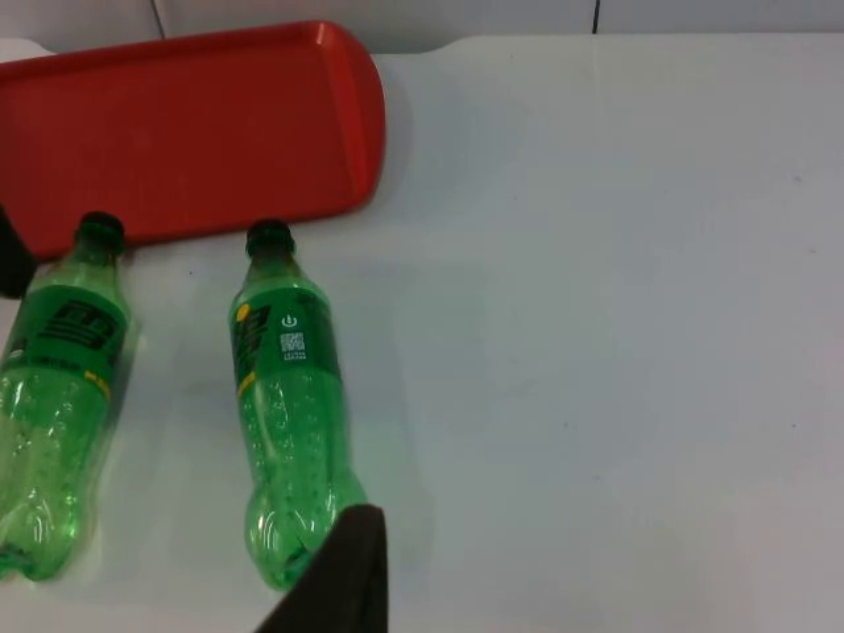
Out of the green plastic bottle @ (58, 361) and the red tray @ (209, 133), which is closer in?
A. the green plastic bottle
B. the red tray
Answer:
A. the green plastic bottle
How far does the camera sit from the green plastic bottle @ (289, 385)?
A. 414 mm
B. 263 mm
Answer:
A. 414 mm
